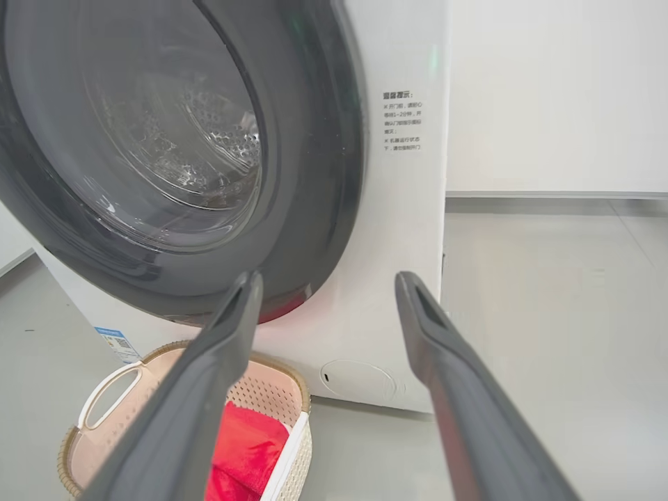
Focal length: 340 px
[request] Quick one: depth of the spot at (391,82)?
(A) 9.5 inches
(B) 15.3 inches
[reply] A
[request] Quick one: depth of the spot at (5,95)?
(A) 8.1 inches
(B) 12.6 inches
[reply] B
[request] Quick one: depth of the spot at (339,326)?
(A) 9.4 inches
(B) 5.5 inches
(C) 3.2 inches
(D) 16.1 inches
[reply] D
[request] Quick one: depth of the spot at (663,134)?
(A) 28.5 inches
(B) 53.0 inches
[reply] A
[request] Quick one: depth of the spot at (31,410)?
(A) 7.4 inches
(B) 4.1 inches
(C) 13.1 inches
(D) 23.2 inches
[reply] D
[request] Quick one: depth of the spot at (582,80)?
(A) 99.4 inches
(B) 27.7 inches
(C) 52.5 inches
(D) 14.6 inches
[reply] B
